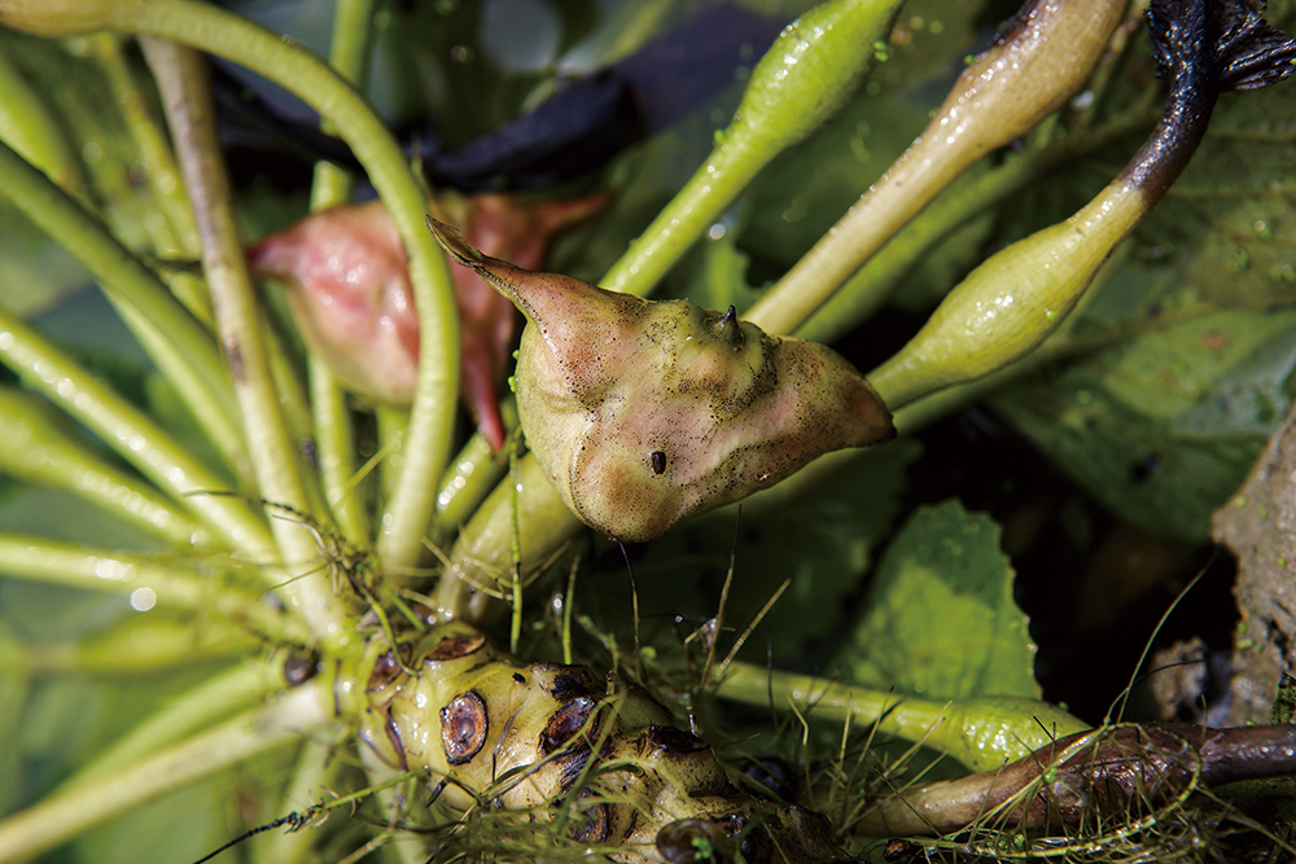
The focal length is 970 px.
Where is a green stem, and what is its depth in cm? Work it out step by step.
Pixel: (239, 319)
Edges: (171, 44), (322, 635)
Size in the image = sqrt((322 - 171)^2 + (635 - 44)^2) = 610 px
Actual size: about 7.1 cm
Depth = focal length * actual size / size in the image = 970 * 7.1 / 610 = 11.3 cm
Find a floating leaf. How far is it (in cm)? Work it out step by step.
Pixel: (942, 614)
Edges: (940, 505), (945, 697)
Size in the image = sqrt((945 - 940)^2 + (697 - 505)^2) = 192 px
Actual size: about 2.4 cm
Depth = focal length * actual size / size in the image = 970 * 2.4 / 192 = 12.1 cm
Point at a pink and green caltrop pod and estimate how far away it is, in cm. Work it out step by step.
Pixel: (665, 398)
Edges: (428, 223), (891, 437)
Size in the image = sqrt((891 - 428)^2 + (437 - 223)^2) = 510 px
Actual size: about 4.5 cm
Depth = focal length * actual size / size in the image = 970 * 4.5 / 510 = 8.6 cm
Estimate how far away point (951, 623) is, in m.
0.118
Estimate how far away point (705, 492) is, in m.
0.087
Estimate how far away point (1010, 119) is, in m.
0.095
